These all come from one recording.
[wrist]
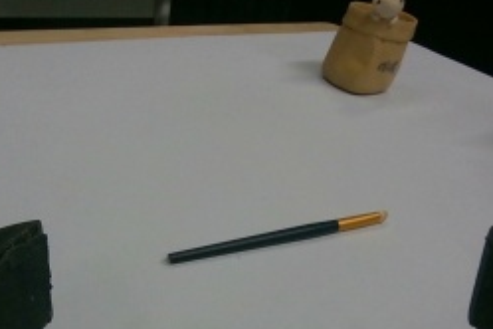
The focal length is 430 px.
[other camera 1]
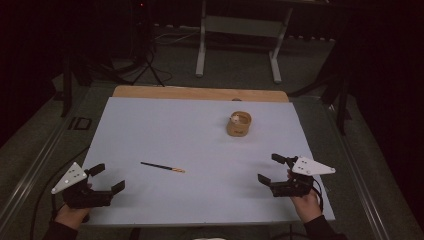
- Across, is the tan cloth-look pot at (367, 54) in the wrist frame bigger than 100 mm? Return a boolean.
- false
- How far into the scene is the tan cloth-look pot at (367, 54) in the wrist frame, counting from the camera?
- around 438 mm
